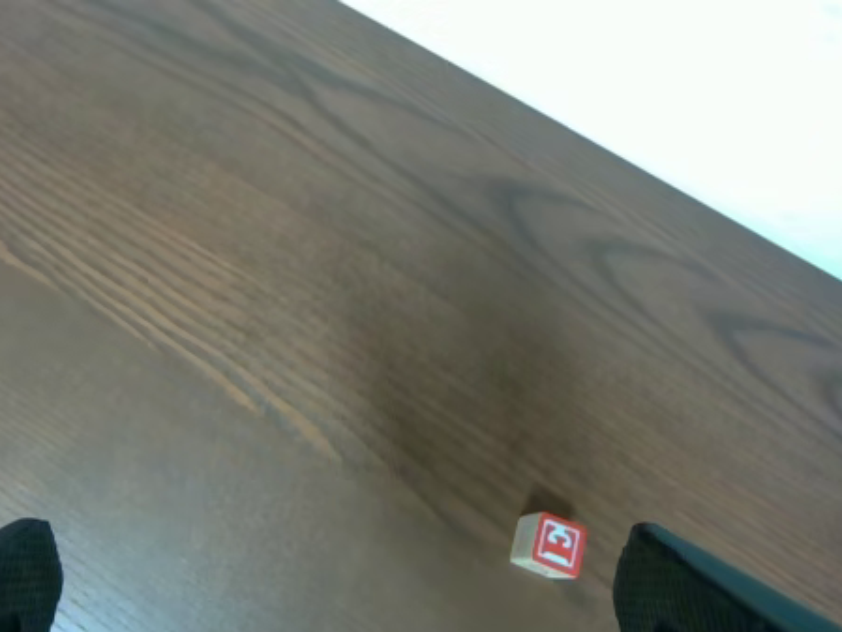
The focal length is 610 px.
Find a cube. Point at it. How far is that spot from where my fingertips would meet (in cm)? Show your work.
Where the fingertips would meet: pixel (326, 554), depth: about 9.5 cm
Cube: pixel (550, 537), depth: about 35.7 cm
Forward = object depth - fingertip depth = 35.7 - 9.5 = 26.2 cm
Right of the fingertips: about 12.9 cm
Down from the fingertips: about 8.3 cm
Total distance = sqrt(forward^2 + right^2 + down^2) = sqrt(26.2^2 + 12.9^2 + 8.3^2) = 30.4 cm
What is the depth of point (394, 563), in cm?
36.8
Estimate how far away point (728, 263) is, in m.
0.49
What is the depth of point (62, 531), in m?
0.35
